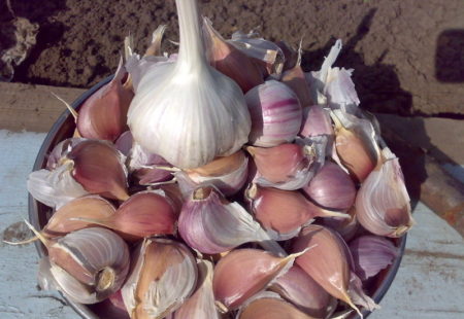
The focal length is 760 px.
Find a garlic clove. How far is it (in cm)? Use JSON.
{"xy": [218, 223], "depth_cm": 28.6}
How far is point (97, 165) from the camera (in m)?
0.301
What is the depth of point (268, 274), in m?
0.282
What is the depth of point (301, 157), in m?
0.295
